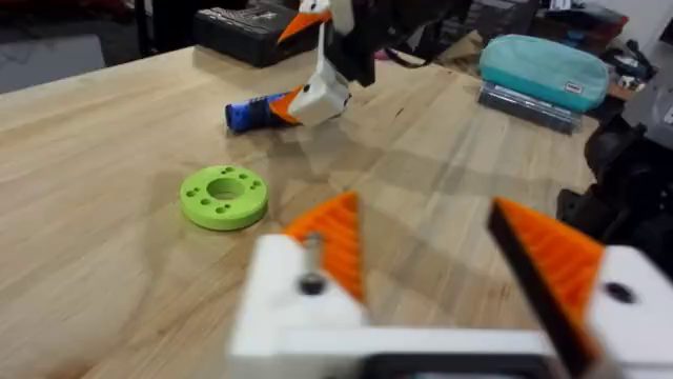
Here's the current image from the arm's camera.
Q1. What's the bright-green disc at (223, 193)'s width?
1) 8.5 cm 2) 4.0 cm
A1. 1

